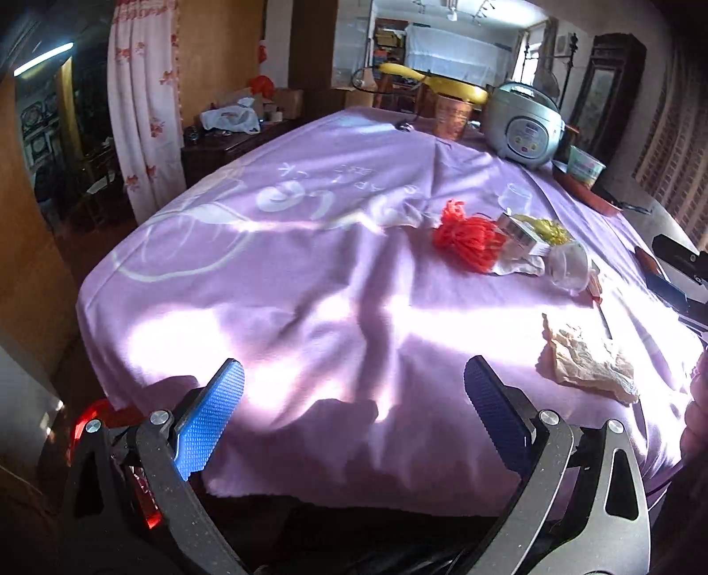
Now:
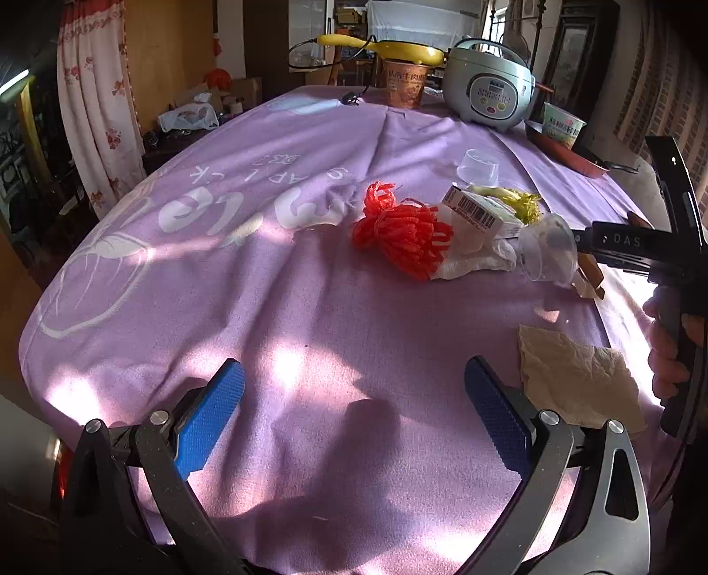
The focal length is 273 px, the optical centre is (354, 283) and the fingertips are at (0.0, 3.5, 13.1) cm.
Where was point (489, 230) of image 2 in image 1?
[527, 247]
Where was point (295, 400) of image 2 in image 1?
[409, 338]
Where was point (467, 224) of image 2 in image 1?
[511, 241]
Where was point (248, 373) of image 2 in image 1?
[369, 318]
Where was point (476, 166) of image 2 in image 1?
[514, 198]
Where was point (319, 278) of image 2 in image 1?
[411, 262]
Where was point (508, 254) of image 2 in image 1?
[539, 265]
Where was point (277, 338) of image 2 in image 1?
[389, 297]
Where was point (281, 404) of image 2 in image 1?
[400, 339]
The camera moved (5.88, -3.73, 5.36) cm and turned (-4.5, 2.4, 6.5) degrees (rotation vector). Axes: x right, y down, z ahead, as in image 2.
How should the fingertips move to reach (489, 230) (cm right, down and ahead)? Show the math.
Match in image 1: (527, 247)
Lens distortion: too large to triangulate
Estimated depth ≈ 15.3 cm
Right of the camera ≈ 8.4 cm
Down from the camera ≈ -3.3 cm
From the fingertips = (right, down, depth) - fingertips = (8.4, -3.3, 15.3) - (0.0, 3.5, 13.1) = (8.4, -6.8, 2.2) cm
If I closed now, would that point be between the fingertips? no
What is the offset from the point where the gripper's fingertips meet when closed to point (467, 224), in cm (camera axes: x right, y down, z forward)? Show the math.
Match in image 1: (511, 241)
Lens distortion: too large to triangulate
Estimated depth ≈ 15.8 cm
Right of the camera ≈ 7.0 cm
Down from the camera ≈ -3.6 cm
From the fingertips = (right, down, depth) - fingertips = (7.0, -3.6, 15.8) - (0.0, 3.5, 13.1) = (7.0, -7.1, 2.7) cm
If I closed now, would that point be between the fingertips? no
